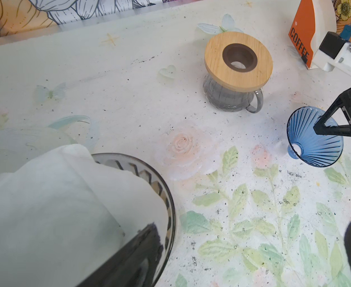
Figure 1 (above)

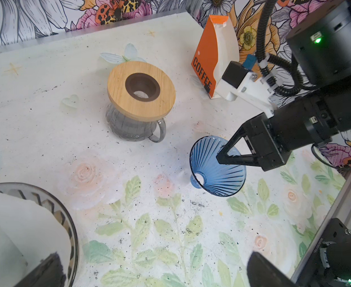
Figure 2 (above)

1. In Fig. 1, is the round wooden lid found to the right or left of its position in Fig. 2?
Right
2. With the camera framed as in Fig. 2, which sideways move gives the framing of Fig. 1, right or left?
Left
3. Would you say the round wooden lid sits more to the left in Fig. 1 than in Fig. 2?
No
